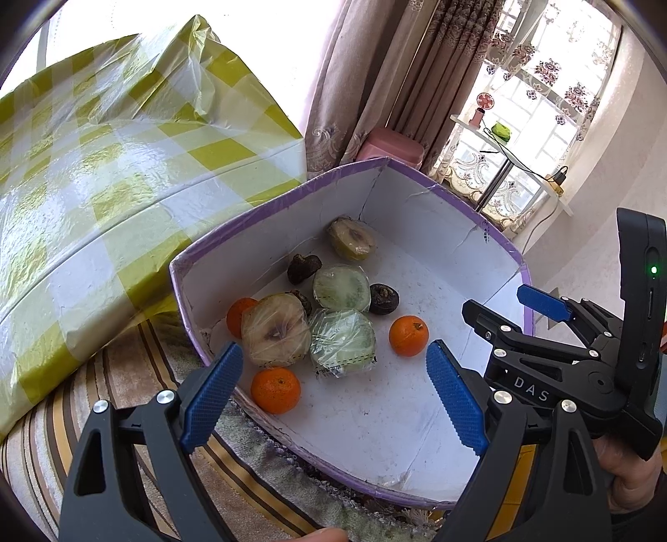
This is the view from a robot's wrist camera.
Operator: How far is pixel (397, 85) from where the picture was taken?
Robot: 102.6 centimeters
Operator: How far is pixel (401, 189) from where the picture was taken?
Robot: 33.5 centimeters
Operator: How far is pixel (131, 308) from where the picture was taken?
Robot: 12.2 centimeters
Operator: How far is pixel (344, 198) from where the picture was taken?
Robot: 30.4 centimeters
